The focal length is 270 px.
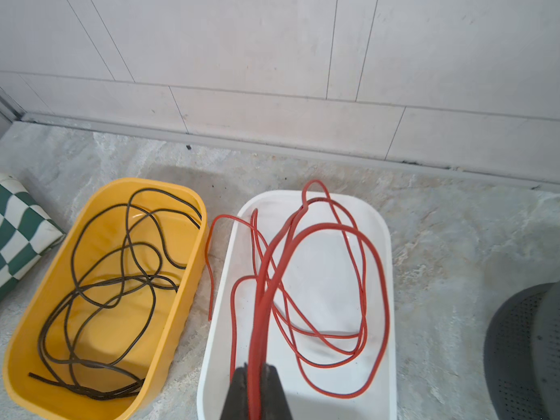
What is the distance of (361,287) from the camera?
0.319 m

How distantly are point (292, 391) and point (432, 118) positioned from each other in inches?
13.61

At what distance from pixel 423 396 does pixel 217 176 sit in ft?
1.158

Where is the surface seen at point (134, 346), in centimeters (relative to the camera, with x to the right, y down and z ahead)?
(-17.2, 15.0, 29.9)

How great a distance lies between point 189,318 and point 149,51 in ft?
1.111

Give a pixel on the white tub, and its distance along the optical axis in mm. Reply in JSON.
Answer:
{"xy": [328, 412], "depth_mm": 268}

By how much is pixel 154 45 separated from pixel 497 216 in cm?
48.5

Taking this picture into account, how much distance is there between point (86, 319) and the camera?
0.312 metres

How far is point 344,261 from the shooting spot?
0.338 meters

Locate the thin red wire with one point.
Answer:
(258, 315)

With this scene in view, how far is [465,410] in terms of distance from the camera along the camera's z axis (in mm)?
267

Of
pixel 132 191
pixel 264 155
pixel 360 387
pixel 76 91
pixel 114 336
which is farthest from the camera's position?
pixel 76 91

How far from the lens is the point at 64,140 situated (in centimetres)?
47.2

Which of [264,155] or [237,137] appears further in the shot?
[237,137]

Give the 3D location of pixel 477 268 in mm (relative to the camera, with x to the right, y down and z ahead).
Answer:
(225, 64, 331)

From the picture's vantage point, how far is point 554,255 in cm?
33.5

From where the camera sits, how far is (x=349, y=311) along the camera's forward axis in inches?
12.23

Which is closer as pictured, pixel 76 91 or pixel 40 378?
pixel 40 378

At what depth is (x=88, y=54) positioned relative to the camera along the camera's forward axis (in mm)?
397
